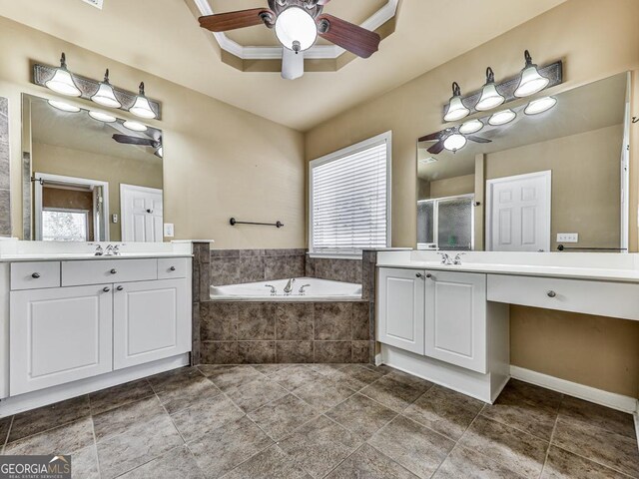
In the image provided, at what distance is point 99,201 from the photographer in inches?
89.0

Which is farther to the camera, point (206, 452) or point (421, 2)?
point (421, 2)

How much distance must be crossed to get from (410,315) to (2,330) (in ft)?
8.33

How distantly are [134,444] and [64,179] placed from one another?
1.98 meters

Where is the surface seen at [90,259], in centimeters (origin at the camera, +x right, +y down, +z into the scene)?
(-151, 14, 182)

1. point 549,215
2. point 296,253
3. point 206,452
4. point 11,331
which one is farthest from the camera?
point 296,253

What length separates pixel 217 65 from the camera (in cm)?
244

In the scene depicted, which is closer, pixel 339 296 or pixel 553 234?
pixel 553 234

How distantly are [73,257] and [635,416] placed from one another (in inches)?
137

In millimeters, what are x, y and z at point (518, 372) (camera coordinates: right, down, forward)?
(1460, 977, 2014)

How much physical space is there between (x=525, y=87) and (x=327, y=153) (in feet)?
6.71

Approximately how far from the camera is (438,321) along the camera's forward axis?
75.4 inches

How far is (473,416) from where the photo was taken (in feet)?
5.22

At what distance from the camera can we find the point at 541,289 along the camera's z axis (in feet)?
4.98

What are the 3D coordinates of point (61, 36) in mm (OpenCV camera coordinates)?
(-1960, -1543, 2086)

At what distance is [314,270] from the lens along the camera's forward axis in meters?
3.55

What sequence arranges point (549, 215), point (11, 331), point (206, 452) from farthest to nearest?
point (549, 215)
point (11, 331)
point (206, 452)

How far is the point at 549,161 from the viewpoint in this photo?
6.16ft

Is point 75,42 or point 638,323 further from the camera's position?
point 75,42

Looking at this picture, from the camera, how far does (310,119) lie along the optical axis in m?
3.41

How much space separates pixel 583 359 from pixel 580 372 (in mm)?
88

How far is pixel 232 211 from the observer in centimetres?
309

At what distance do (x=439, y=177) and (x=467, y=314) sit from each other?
123cm
